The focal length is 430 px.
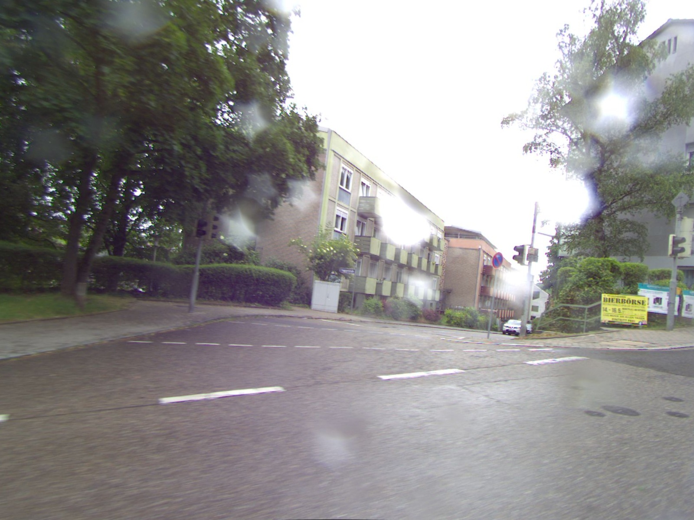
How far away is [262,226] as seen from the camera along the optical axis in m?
28.1

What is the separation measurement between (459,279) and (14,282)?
5044 centimetres

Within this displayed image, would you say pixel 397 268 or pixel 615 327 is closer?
pixel 615 327

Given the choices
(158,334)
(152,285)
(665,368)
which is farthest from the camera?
(152,285)

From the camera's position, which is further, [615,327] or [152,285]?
[152,285]

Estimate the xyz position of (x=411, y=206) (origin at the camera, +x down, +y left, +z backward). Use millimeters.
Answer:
(-5113, -6312, -42320)

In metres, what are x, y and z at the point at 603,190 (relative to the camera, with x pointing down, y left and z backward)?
(-2.93, -11.32, -19.21)

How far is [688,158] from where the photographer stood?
18.6 m

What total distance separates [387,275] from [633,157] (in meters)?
20.2

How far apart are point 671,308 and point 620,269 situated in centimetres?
217

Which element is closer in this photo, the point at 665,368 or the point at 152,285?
the point at 665,368

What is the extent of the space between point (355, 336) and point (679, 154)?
1989 centimetres

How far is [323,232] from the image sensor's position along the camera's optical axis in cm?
2476

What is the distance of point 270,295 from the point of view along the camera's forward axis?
19.4 metres

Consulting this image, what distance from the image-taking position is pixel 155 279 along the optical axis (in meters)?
15.2

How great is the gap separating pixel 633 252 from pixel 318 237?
1504 cm

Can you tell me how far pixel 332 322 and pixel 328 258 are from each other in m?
9.61

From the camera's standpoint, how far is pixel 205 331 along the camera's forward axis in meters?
10.1

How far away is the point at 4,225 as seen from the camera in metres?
18.0

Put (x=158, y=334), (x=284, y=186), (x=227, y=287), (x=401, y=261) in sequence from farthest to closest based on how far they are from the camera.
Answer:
(x=401, y=261)
(x=227, y=287)
(x=284, y=186)
(x=158, y=334)

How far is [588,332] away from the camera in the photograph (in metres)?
11.3

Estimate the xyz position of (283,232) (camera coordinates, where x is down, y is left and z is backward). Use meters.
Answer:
(-1.67, 4.08, -27.46)

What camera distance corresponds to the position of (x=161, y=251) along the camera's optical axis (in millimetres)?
29720
